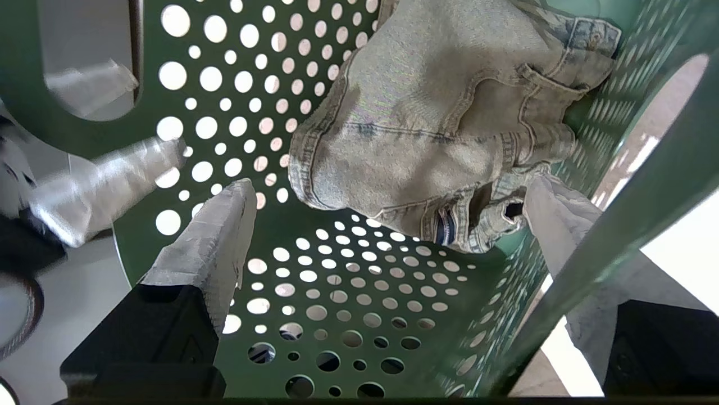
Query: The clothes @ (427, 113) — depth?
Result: 33.6 cm
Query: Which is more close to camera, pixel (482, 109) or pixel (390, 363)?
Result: pixel (390, 363)
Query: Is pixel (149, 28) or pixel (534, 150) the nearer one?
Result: pixel (149, 28)
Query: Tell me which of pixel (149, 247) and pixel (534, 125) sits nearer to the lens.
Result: pixel (149, 247)
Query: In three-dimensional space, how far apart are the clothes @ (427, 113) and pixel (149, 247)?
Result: 26.7 cm
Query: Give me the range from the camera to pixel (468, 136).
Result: 33.7 cm
